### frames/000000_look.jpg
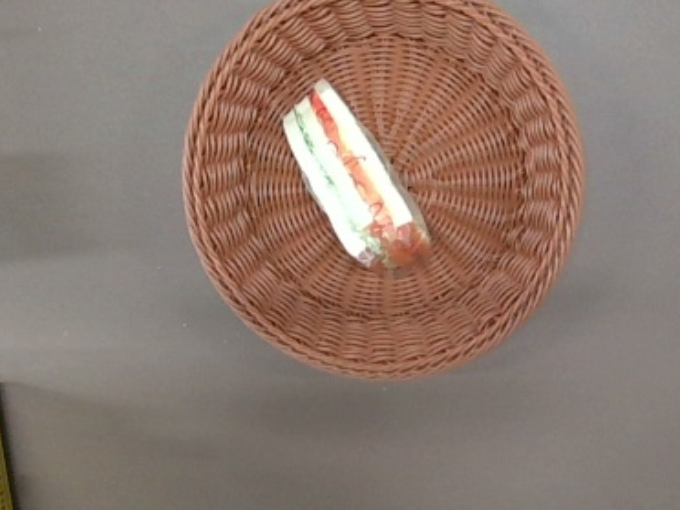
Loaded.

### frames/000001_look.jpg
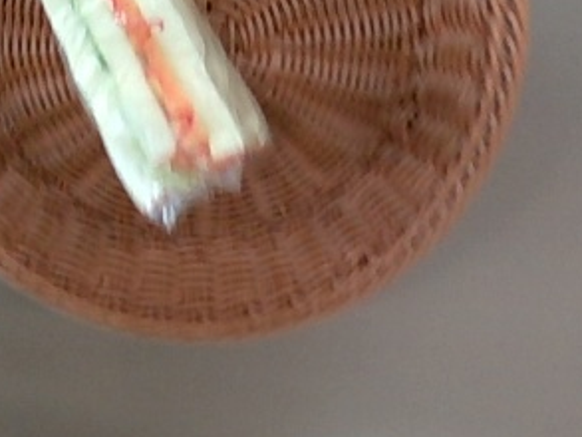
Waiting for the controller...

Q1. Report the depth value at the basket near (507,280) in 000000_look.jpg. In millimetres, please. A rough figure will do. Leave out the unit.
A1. 547

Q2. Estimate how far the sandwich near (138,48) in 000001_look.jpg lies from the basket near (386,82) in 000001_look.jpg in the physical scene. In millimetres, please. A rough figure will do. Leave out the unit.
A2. 143

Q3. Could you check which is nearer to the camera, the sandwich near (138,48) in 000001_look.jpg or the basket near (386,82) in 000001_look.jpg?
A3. sandwich

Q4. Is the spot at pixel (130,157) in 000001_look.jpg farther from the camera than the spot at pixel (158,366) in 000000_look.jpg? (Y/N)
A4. N

